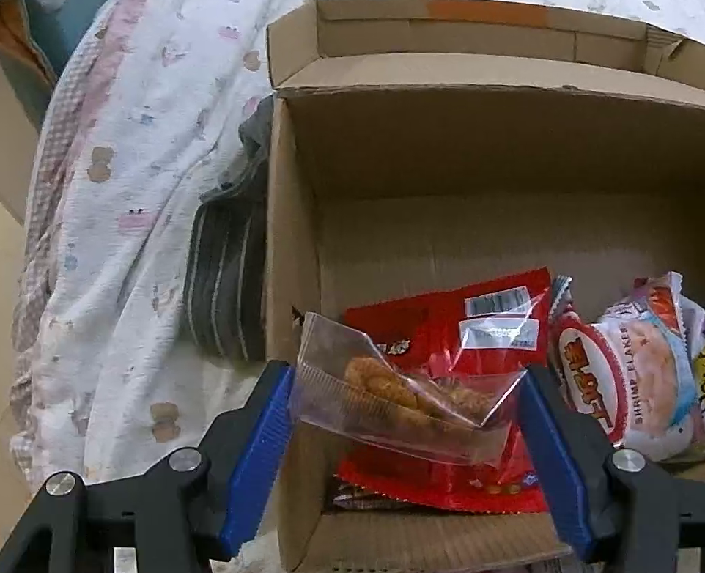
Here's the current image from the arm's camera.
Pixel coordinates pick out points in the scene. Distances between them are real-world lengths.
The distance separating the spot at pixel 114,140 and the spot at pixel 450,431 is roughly 0.311 m.
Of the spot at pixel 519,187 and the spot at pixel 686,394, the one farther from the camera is the spot at pixel 519,187.
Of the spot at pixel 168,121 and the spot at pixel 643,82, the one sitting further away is the spot at pixel 168,121.
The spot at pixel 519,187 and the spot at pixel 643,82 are 0.099 m apart.
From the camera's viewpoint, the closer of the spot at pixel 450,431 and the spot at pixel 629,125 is the spot at pixel 450,431.
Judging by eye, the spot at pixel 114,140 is 0.297 m from the camera.
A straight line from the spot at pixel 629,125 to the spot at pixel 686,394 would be 0.134 m long.
